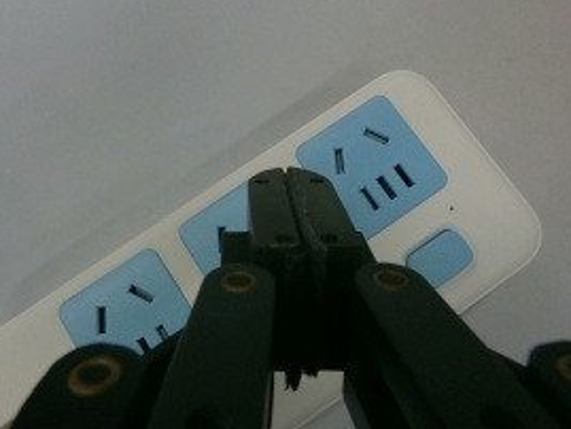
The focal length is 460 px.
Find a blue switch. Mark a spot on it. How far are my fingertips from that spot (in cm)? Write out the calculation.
Where the fingertips would meet: at (287, 205), depth ≈ 11.4 cm
Blue switch: at (440, 260), depth ≈ 13.2 cm
Ahead = object depth − fingertip depth = 13.2 − 11.4 = 1.8 cm
Right of the fingertips ≈ 4.5 cm
Down from the fingertips ≈ 1.7 cm
Straight-line distance = √(ahead² + right² + down²) = √(1.8² + 4.5² + 1.7²) = 5.1 cm
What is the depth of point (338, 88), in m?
0.176
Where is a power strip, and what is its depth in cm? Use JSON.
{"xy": [478, 183], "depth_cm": 13.6}
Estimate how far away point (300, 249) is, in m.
0.077
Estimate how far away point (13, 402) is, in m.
0.128
